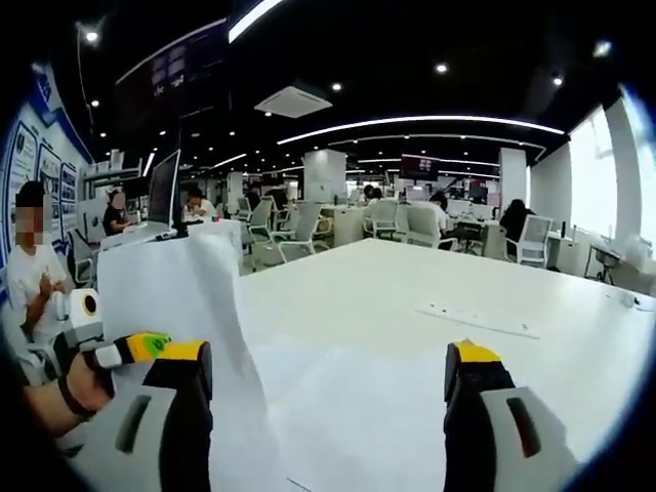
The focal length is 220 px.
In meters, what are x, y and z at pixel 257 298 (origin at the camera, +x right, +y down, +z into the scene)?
(-0.160, 0.114, 0.464)

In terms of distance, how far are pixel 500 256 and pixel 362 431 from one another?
10.039 feet

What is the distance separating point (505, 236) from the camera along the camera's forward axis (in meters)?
2.05

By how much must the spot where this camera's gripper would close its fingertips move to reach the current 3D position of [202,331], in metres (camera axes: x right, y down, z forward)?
(-0.137, 0.027, 0.050)

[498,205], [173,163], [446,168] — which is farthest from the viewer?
[446,168]

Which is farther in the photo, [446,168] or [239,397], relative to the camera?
[446,168]

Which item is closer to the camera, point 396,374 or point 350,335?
point 396,374

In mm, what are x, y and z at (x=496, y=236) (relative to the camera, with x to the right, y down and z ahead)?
(2225, -165, 2218)

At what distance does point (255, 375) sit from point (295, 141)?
545.4 cm

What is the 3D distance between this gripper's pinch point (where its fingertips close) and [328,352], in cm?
20.0

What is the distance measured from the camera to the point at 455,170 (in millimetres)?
4630

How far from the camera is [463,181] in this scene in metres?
4.58

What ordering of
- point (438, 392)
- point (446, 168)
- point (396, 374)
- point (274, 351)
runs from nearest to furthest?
point (438, 392), point (396, 374), point (274, 351), point (446, 168)

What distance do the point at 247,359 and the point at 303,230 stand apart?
202.6 cm

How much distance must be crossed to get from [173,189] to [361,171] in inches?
193.91

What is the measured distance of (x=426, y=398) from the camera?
197 mm

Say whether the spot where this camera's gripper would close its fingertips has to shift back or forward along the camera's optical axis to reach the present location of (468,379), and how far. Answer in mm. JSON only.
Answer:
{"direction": "back", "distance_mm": 59}

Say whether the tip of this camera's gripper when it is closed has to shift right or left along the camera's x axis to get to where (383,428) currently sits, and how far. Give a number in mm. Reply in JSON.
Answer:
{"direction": "right", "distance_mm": 48}

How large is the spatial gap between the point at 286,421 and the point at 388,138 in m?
5.65

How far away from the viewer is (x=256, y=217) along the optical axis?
3.01 meters

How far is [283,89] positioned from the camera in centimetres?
235.4

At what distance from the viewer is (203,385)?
6.9 centimetres

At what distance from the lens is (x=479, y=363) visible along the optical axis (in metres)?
0.07

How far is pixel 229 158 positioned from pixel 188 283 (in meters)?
5.69

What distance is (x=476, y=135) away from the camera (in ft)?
11.79

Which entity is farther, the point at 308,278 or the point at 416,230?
the point at 416,230

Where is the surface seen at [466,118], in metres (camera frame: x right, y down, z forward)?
(2.492, -2.346, 2.756)
